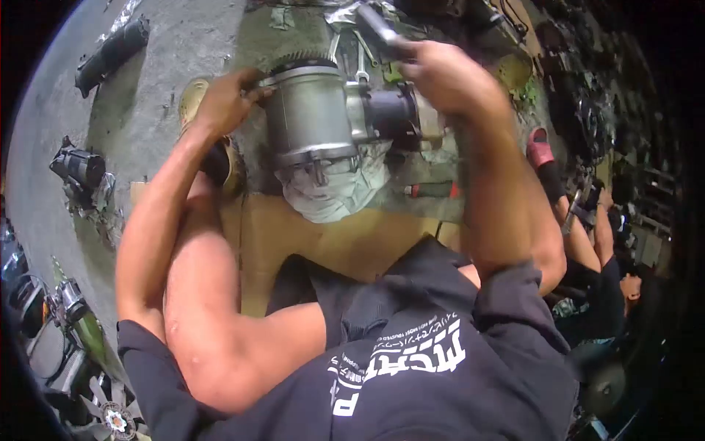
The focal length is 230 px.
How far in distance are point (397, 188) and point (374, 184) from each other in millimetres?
75

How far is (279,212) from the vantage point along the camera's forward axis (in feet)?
1.632

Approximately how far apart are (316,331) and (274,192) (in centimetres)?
31.1

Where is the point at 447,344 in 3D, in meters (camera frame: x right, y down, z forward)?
(0.122, 0.139, 0.221)

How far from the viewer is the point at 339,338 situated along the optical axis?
34.2 cm

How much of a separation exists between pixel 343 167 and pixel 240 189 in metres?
0.236

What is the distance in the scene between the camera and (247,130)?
0.440 metres

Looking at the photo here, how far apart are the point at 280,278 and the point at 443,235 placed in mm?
410

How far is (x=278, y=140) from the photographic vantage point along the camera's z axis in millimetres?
331

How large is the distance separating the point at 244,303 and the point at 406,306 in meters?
0.428

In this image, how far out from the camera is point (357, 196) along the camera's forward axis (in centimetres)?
45.2

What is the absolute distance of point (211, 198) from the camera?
321mm

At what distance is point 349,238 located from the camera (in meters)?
0.529

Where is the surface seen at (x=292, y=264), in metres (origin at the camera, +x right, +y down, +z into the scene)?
(-0.107, 0.078, 0.456)

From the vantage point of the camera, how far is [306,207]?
48.5 cm

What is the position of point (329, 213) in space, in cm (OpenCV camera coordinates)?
(-3.2, -3.0, 49.7)

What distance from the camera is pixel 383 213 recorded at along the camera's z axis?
0.521 meters

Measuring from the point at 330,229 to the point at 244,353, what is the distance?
1.177 ft
